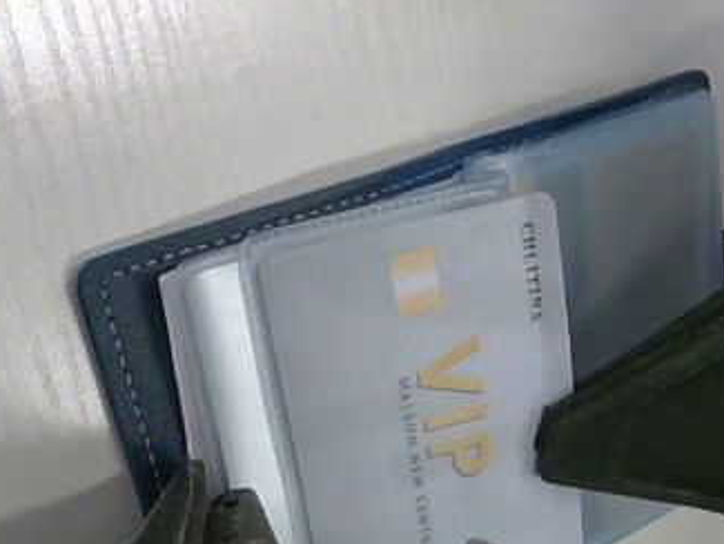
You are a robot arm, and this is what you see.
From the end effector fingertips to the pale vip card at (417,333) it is 1.8in.
